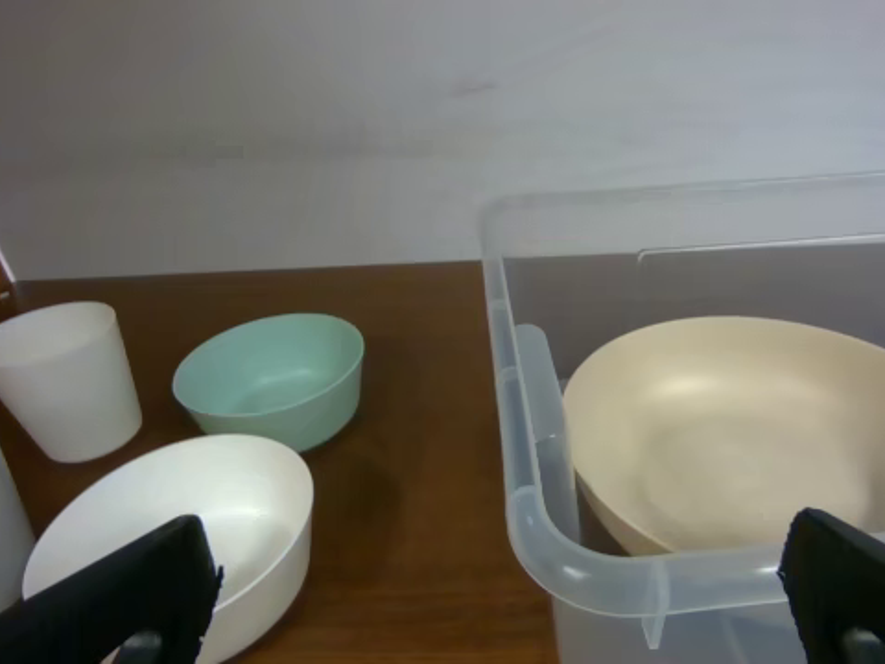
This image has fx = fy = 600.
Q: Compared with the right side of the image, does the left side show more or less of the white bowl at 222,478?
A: More.
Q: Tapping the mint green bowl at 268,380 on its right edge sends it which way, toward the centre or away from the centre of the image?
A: Away from the centre.
